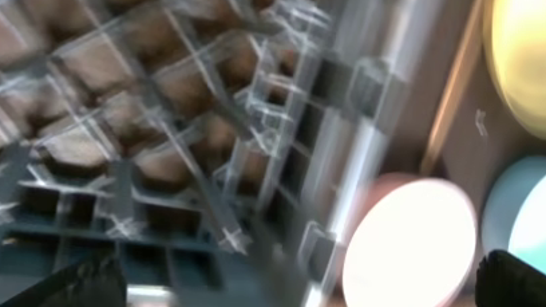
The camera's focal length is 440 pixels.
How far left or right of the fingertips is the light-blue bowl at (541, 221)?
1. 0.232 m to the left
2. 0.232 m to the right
2
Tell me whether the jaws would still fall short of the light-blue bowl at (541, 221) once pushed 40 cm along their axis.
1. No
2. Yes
1
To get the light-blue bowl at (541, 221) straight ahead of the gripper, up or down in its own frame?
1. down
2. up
1
